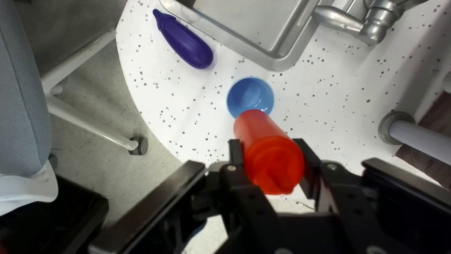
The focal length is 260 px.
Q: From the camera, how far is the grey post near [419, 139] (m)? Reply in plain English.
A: In this image, the depth of the grey post near [419, 139] is roughly 0.279 meters.
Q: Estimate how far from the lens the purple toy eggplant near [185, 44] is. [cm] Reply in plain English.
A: The purple toy eggplant near [185, 44] is at a depth of 28.5 centimeters.
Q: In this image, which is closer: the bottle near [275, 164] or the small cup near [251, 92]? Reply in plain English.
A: Of the bottle near [275, 164] and the small cup near [251, 92], the lower depth value goes to the bottle.
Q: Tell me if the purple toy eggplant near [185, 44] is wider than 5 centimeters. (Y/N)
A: N
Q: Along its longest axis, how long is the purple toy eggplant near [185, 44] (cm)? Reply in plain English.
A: The longest measurement of the purple toy eggplant near [185, 44] is around 7.8 centimeters.
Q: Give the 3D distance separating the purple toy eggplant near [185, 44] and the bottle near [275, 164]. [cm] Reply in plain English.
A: The actual distance between the purple toy eggplant near [185, 44] and the bottle near [275, 164] is close to 19.6 centimeters.
